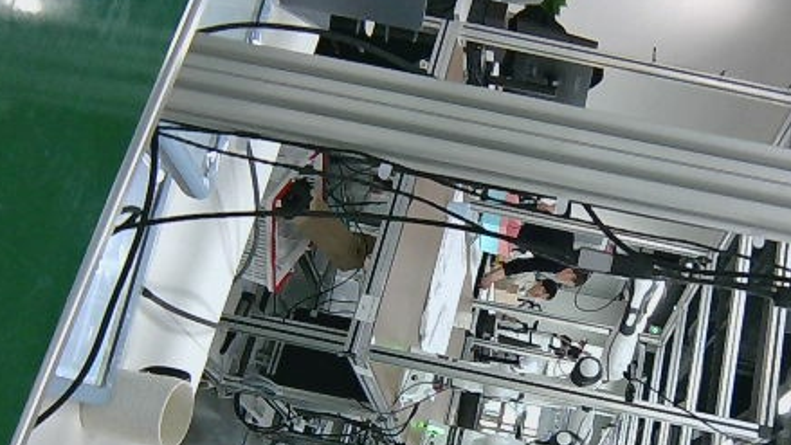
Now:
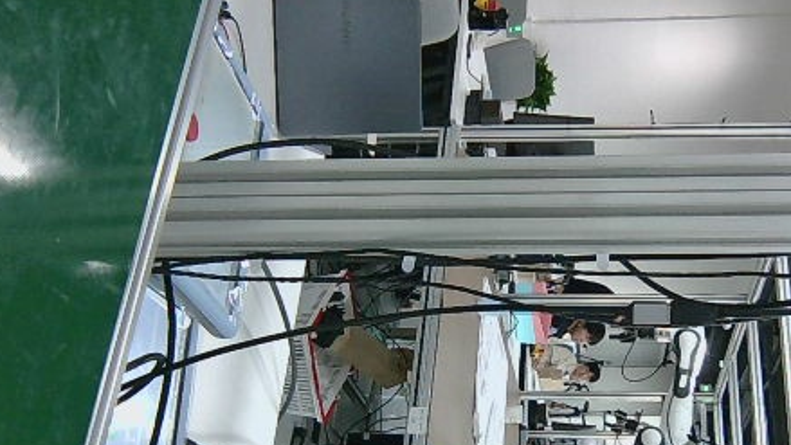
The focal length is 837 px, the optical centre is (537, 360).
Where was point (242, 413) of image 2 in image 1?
[199, 271]
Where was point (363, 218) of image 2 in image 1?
[353, 121]
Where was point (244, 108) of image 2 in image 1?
out of view
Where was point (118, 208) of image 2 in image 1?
[135, 78]
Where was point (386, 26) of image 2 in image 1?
out of view
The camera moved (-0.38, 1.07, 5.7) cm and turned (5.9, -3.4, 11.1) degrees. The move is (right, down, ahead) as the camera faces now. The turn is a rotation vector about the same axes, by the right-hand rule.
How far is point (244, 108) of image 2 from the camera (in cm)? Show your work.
In image 1: out of view, so can't triangulate
Depth by eye ≈ 94.1 cm
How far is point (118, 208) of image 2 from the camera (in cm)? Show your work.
In image 1: (135, 78)
Lens distortion: small
Corrected for the turn = (135, 78) rotated by (-5.9, 3.4, -11.1) degrees = (167, 250)
Shift in x = 167 - 118 = 49 px
Pixels from centre = 167 - 537 = -370 px
Depth = (focal length · move right - pixels from centre · move ahead) / shift = (837 · (-0.38) - (-370) · 5.7) / 49 = (-318.06 - (-2109)) / 49 = 1790.94 / 49 = 36.5 cm
